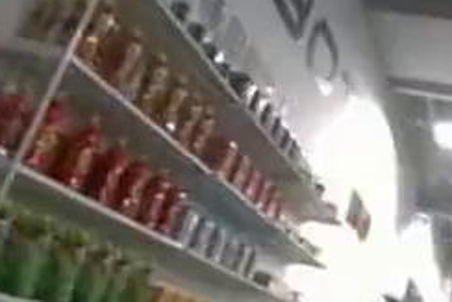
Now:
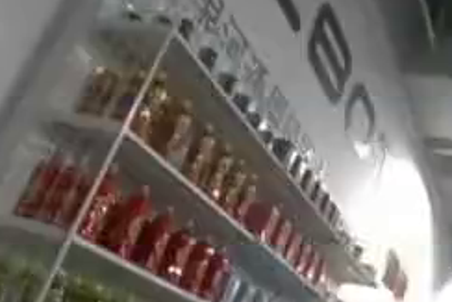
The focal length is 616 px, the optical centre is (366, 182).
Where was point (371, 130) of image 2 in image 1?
[334, 67]
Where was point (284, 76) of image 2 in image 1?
[242, 8]
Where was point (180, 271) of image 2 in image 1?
[135, 205]
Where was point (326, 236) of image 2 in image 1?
[287, 173]
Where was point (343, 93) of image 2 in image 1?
[305, 28]
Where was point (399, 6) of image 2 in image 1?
out of view
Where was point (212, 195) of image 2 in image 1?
[166, 128]
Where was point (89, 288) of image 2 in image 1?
[38, 219]
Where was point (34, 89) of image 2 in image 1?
out of view
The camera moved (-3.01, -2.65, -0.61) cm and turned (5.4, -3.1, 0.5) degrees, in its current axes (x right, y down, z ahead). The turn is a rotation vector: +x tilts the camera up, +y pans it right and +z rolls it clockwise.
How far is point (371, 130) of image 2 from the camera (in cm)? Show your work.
Match in image 1: (334, 67)
Lens distortion: small
Without the rotation = (334, 67) rotated by (-5.4, 3.1, -0.5) degrees = (367, 126)
Shift in x = 367 − 371 = -4 px, too small to triangulate
Depth ≈ 474.8 cm
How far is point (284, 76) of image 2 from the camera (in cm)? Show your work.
Match in image 1: (242, 8)
Lens distortion: small
Without the rotation = (242, 8) rotated by (-5.4, 3.1, -0.5) degrees = (277, 71)
Shift in x = 277 − 284 = -7 px, too small to triangulate
Depth ≈ 323.5 cm
